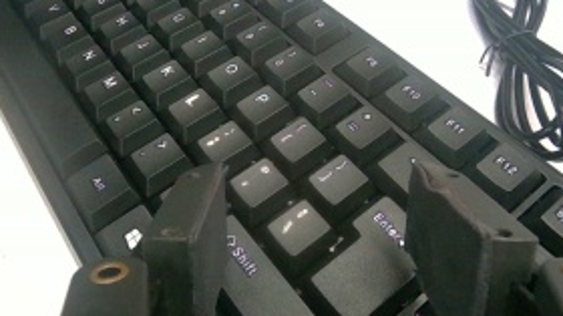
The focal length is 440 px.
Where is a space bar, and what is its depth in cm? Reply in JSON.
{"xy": [67, 137], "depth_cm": 14.7}
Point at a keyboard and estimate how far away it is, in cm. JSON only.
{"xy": [165, 59], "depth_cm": 16.3}
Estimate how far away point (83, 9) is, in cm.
18.3
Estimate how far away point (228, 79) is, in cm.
15.4
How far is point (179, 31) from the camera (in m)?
0.170
